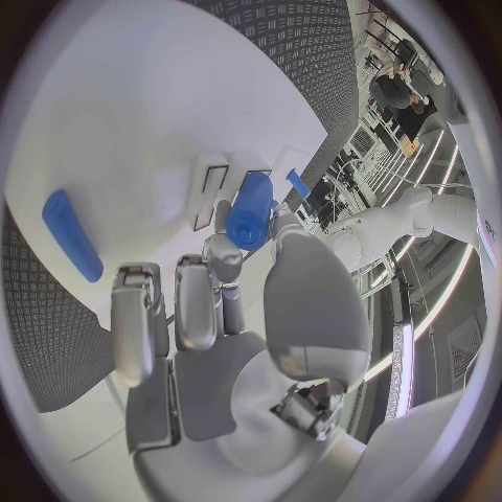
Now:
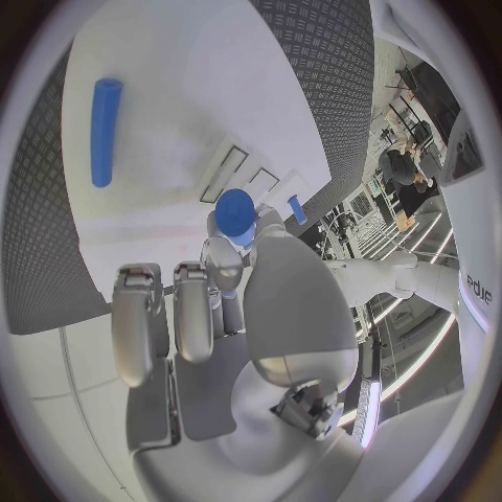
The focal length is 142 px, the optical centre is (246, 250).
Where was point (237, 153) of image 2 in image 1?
[216, 170]
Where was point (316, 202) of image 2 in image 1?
[316, 162]
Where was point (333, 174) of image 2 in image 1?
[328, 128]
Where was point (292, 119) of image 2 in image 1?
[268, 98]
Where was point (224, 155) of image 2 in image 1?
[203, 179]
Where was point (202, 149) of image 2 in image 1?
[177, 184]
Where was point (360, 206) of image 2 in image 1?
[361, 143]
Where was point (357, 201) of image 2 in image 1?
[357, 138]
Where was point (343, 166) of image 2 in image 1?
[337, 117]
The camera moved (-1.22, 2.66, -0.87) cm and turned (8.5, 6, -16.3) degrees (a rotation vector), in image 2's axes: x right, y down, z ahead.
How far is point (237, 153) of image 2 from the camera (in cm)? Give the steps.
In image 1: (216, 170)
Lens distortion: too large to triangulate
Depth ≈ 10.4 cm
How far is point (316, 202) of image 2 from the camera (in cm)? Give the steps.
In image 1: (316, 162)
Lens distortion: too large to triangulate
Depth ≈ 34.8 cm
